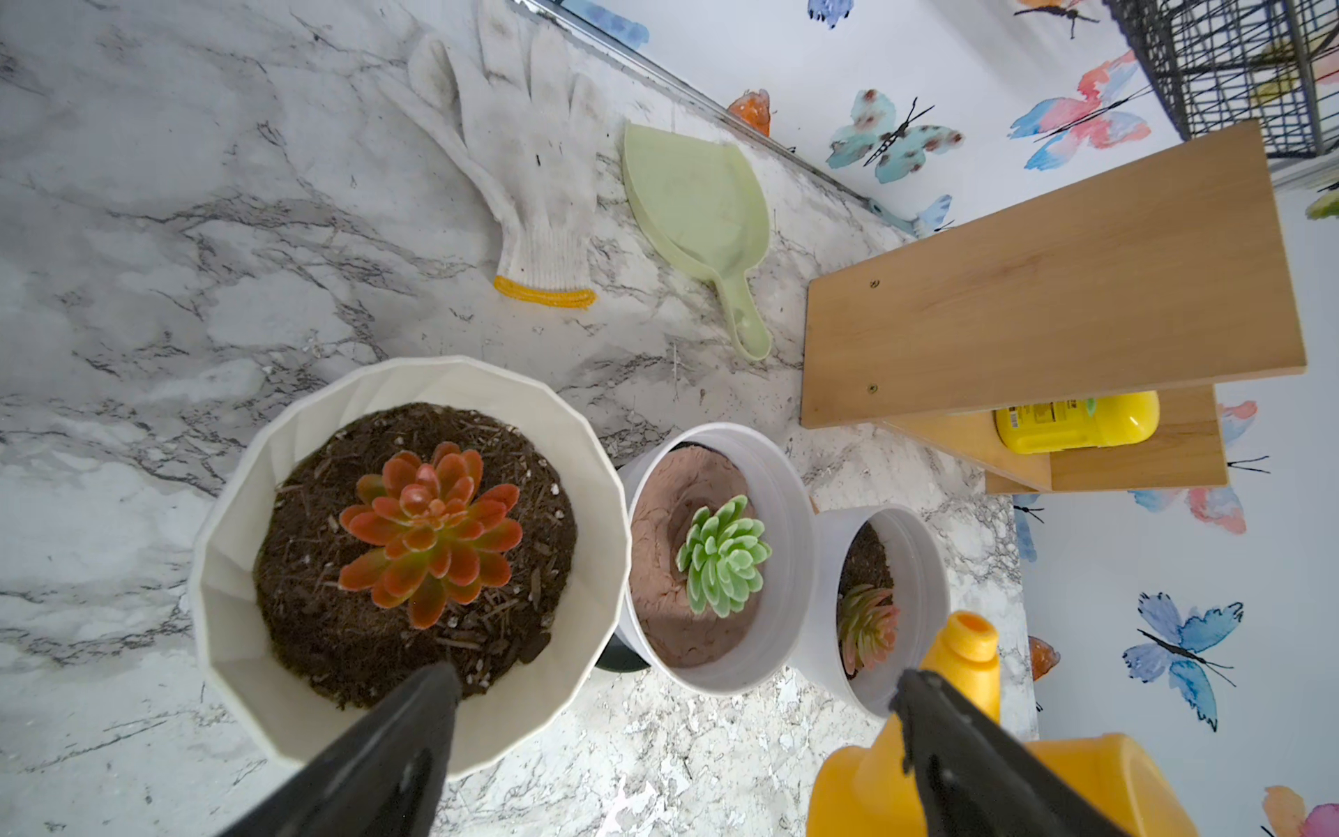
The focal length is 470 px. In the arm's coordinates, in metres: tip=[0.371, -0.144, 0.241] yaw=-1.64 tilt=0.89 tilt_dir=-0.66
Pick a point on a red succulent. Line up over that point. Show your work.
Red succulent: pixel (427, 528)
Where the gripper would land: (495, 612)
Gap right in the image ≈ -0.035 m
Gap up in the image ≈ 0.034 m
Image right, in the arm's axes = (cos(yaw), sin(yaw)) = (cos(-1.64), sin(-1.64)) = (-0.069, -0.998)
Image up, in the arm's axes = (-sin(yaw), cos(yaw)) = (0.998, -0.069)
Move = gap right * image right + gap up * image up = -0.035 * (-0.069, -0.998) + 0.034 * (0.998, -0.069) = (0.036, 0.033) m
Goal = tip + move = (0.371, -0.144) + (0.036, 0.033) = (0.407, -0.111) m
Distance to move = sqrt(0.036^2 + 0.033^2) = 0.049 m
Already lined up (within 0.02 m)? 0.049 >= 0.02, so no
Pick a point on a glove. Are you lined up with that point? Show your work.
Glove: pixel (521, 165)
Where the gripper would land: (495, 612)
Gap right in the image ≈ 0.009 m
Gap up in the image ≈ 0.265 m
Image right, in the arm's axes = (cos(yaw), sin(yaw)) = (cos(-1.64), sin(-1.64)) = (-0.069, -0.998)
Image up, in the arm's axes = (-sin(yaw), cos(yaw)) = (0.998, -0.069)
Move = gap right * image right + gap up * image up = 0.009 * (-0.069, -0.998) + 0.265 * (0.998, -0.069) = (0.264, -0.027) m
Goal = tip + move = (0.371, -0.144) + (0.264, -0.027) = (0.635, -0.171) m
Distance to move = sqrt(0.264^2 + (-0.027)^2) = 0.265 m
Lined up (within 0.02 m)? 0.265 >= 0.02, so no
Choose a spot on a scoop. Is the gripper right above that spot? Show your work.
Scoop: pixel (695, 210)
Where the gripper would land: (495, 612)
Gap right in the image ≈ 0.163 m
Gap up in the image ≈ 0.298 m
Image right, in the arm's axes = (cos(yaw), sin(yaw)) = (cos(-1.64), sin(-1.64)) = (-0.069, -0.998)
Image up, in the arm's axes = (-sin(yaw), cos(yaw)) = (0.998, -0.069)
Move = gap right * image right + gap up * image up = 0.163 * (-0.069, -0.998) + 0.298 * (0.998, -0.069) = (0.286, -0.183) m
Goal = tip + move = (0.371, -0.144) + (0.286, -0.183) = (0.657, -0.327) m
Distance to move = sqrt(0.286^2 + (-0.183)^2) = 0.340 m
Lined up (within 0.02 m)? 0.340 >= 0.02, so no
